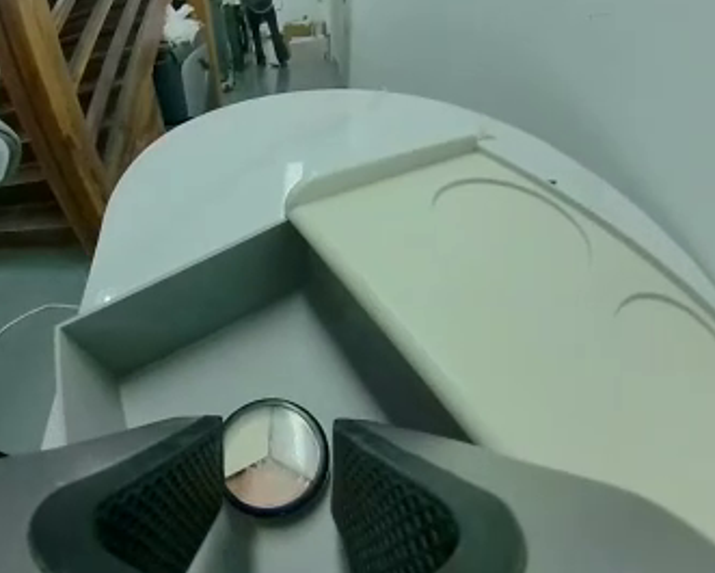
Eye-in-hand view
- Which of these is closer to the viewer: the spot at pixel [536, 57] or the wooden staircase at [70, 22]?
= spot at pixel [536, 57]
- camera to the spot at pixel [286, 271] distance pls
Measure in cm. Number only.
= 17.9
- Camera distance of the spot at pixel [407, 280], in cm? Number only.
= 13.2
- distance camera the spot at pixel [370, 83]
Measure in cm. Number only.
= 176.8
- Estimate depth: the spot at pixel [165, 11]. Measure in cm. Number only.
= 147.3
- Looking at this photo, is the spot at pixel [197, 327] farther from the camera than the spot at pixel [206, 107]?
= no
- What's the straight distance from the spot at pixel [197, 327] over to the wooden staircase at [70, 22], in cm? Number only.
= 160.5
